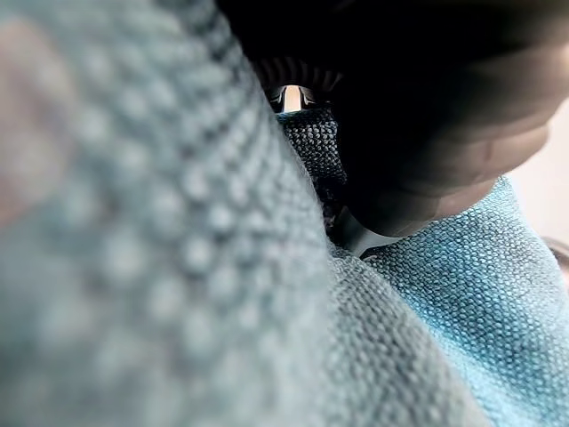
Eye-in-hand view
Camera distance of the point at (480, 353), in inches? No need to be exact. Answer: 3 in.
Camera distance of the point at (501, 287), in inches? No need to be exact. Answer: 3 in.
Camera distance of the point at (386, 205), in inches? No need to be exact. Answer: 3 in.
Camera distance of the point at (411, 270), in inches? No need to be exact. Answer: 4 in.
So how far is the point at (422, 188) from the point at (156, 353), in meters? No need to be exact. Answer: 0.06 m.
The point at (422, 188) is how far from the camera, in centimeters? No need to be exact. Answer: 7 cm.
